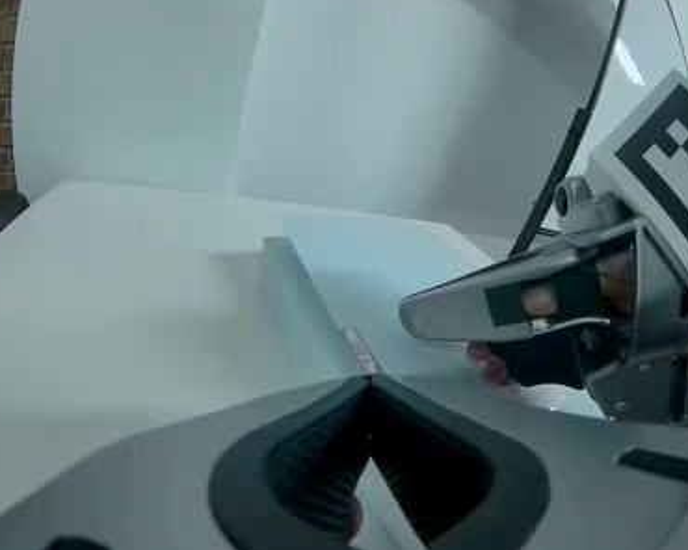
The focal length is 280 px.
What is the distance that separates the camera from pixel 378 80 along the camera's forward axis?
0.573 m

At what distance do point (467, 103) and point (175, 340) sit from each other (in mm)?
859

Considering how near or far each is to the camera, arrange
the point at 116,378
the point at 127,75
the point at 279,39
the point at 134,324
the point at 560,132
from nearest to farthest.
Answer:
the point at 116,378 → the point at 134,324 → the point at 127,75 → the point at 279,39 → the point at 560,132

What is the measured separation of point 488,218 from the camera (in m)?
0.967

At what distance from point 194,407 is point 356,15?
73.0 cm

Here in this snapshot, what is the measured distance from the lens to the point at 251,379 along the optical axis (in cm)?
21.4

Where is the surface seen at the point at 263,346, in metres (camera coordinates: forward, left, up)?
(0.243, 0.071, -0.064)

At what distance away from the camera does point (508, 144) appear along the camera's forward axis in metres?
0.792

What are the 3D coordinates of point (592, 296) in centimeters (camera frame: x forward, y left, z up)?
(9.8, -10.8, -1.2)

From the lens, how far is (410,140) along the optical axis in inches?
27.29

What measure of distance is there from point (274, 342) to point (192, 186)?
1.100 feet

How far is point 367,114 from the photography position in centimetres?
61.8

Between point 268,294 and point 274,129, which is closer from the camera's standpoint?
point 268,294

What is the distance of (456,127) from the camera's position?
70.6cm

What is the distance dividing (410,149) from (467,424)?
2.495ft

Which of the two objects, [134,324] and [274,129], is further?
[274,129]

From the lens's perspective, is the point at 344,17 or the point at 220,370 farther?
the point at 344,17

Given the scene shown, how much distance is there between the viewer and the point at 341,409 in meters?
0.089

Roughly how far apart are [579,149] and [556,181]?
0.103 m

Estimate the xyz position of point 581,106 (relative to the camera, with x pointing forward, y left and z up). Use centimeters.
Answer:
(78.2, -94.3, 65.2)

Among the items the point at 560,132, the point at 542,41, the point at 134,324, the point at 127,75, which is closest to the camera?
the point at 134,324

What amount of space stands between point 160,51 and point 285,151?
13.78 inches

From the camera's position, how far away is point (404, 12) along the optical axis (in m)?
0.481
